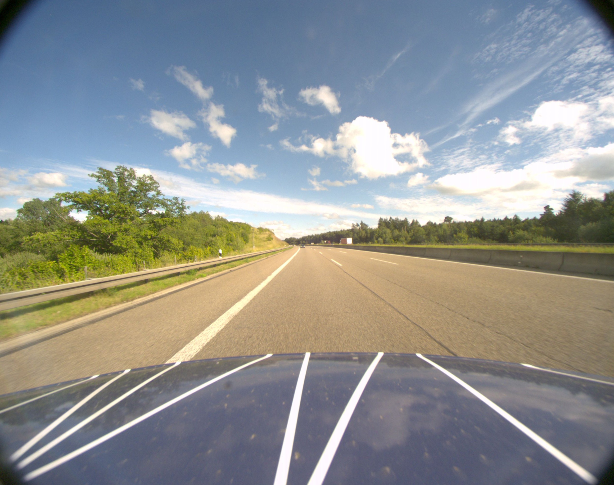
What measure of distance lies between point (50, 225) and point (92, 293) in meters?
88.0

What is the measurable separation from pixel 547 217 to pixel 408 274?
9235 centimetres

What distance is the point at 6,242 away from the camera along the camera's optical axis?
73383 millimetres

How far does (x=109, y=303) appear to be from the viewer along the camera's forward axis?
19.9ft

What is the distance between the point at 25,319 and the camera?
4608 millimetres

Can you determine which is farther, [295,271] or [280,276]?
[295,271]

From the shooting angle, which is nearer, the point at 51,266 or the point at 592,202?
the point at 51,266

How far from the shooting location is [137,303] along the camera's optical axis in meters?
6.48

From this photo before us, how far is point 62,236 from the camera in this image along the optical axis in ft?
94.8

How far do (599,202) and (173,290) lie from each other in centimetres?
9192

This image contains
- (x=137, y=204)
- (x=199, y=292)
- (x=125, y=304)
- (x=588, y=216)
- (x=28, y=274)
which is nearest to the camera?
(x=125, y=304)

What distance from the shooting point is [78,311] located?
209 inches

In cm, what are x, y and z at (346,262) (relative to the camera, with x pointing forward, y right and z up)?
(1749, 311, -144)

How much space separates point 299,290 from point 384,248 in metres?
24.9

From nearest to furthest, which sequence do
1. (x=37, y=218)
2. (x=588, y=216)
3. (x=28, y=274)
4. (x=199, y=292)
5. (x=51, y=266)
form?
(x=199, y=292), (x=28, y=274), (x=51, y=266), (x=588, y=216), (x=37, y=218)

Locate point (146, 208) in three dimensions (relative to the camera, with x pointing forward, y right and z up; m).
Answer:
(42.47, -31.89, 7.12)

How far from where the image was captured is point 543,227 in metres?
59.9

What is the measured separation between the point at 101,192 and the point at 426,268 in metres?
41.1

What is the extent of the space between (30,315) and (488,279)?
1366 cm

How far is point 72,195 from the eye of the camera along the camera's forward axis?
28326mm

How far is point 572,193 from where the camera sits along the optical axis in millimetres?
66813

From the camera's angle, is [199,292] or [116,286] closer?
[116,286]

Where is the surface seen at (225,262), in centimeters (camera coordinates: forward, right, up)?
(1452, -556, -122)
